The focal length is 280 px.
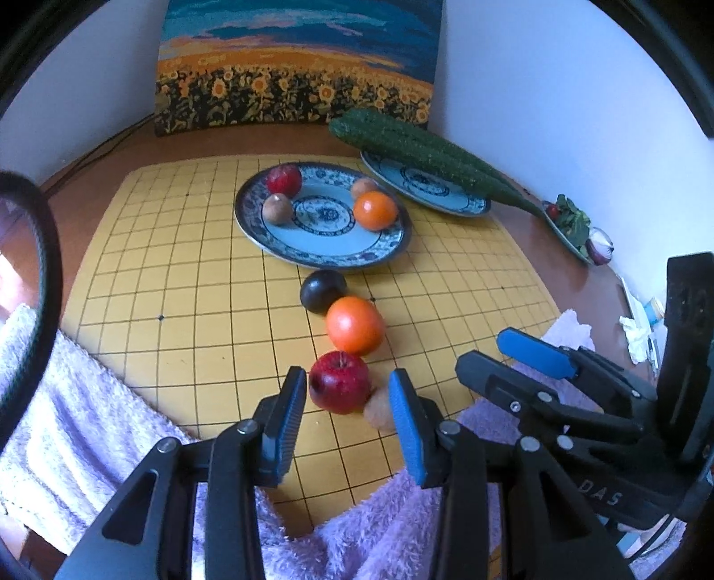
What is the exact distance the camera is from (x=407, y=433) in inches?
3.20

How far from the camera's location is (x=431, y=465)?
6.4 cm

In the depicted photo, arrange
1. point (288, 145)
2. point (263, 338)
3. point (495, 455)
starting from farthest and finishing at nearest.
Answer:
point (288, 145), point (263, 338), point (495, 455)

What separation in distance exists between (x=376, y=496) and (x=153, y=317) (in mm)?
164

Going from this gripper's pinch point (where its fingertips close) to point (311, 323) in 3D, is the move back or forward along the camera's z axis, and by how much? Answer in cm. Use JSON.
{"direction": "forward", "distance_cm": 3.6}

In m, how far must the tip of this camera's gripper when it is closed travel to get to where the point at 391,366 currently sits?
0.042

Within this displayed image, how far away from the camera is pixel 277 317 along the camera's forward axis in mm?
163

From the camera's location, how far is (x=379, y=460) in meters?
0.128

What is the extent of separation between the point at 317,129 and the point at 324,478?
438mm

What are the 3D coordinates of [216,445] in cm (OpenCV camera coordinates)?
(-3.8, 4.1, 6.6)

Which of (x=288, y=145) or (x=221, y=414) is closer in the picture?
(x=221, y=414)

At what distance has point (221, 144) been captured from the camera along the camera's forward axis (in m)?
0.286

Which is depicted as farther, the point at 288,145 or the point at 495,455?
the point at 288,145

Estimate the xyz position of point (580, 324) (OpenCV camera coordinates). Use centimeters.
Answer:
(29.5, 2.5, 24.8)

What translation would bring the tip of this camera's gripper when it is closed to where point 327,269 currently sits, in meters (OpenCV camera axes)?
(-0.010, -0.055, 0.032)

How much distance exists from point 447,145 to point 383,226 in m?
0.196

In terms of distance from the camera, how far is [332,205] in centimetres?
23.4

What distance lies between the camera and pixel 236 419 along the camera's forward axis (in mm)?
123

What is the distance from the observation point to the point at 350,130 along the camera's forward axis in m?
0.261

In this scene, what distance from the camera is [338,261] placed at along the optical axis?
19.2 centimetres

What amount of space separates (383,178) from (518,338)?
196 mm

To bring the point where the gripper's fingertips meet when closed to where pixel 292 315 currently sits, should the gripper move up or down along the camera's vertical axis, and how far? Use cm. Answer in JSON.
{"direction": "up", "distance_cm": 2.8}

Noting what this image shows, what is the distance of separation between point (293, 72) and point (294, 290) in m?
0.376

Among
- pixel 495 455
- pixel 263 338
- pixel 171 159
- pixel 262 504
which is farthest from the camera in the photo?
pixel 171 159

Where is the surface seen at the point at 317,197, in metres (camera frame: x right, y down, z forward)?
(-0.025, -0.097, 0.236)

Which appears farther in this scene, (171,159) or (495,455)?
(171,159)

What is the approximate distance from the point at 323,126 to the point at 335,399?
1.383ft
